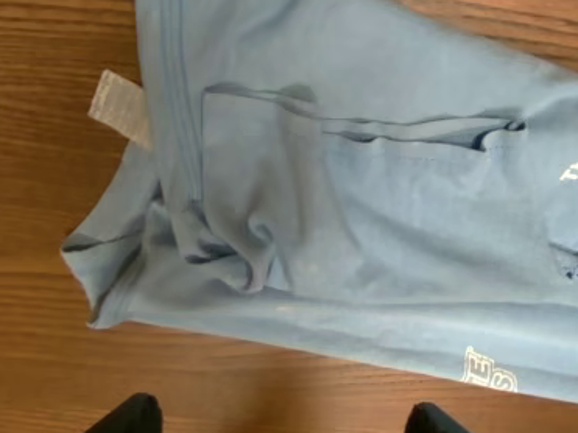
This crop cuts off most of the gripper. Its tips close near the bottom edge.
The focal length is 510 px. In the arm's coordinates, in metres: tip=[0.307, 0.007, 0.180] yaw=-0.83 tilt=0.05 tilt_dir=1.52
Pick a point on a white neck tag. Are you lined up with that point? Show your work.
White neck tag: at (116, 103)
Where the gripper would land: (298, 159)
Offset right in the image: about -0.095 m
Offset up in the image: about 0.028 m
Image right, in the arm's axes = (cos(yaw), sin(yaw)) = (cos(-0.83), sin(-0.83)) = (0.675, -0.738)
Image up, in the arm's axes = (-sin(yaw), cos(yaw)) = (0.738, 0.675)
Move = offset right * image right + offset up * image up = -0.095 * (0.675, -0.738) + 0.028 * (0.738, 0.675) = (-0.043, 0.089) m
Target = tip + move = (0.307, 0.007) + (-0.043, 0.089) = (0.264, 0.096) m
Length of the move = sqrt((-0.043)^2 + 0.089^2) = 0.099 m
Lined up (within 0.02 m)? 0.099 >= 0.02, so no
